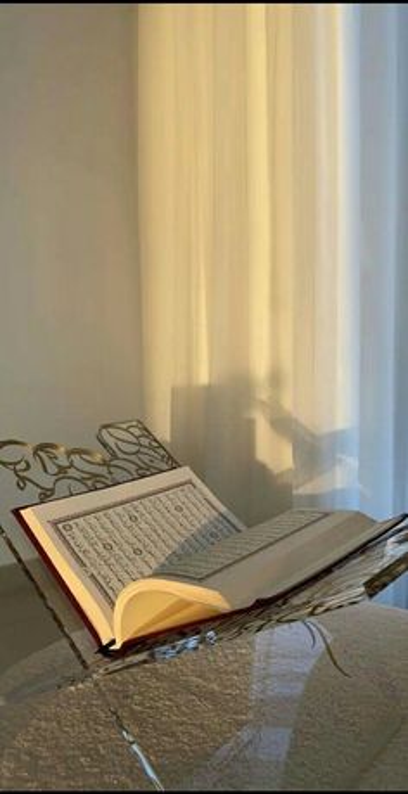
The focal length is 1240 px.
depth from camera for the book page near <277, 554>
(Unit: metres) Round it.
1.01
